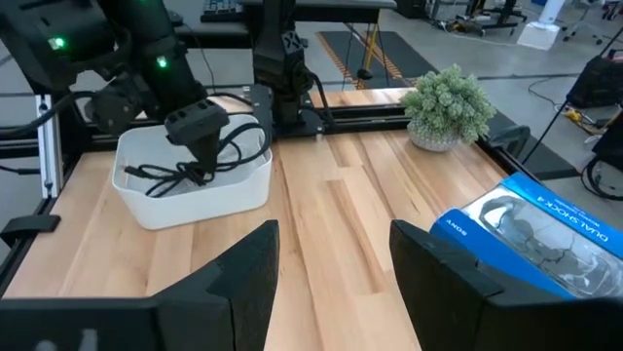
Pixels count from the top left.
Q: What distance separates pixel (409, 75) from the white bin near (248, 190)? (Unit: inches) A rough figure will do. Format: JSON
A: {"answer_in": 116}
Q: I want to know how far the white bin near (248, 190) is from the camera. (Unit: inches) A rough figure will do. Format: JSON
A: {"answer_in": 17}
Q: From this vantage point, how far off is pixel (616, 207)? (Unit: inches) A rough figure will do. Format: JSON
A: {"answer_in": 69}
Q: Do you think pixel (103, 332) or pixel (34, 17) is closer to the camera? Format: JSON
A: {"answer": "pixel (103, 332)"}
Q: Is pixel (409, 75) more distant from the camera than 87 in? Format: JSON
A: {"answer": true}
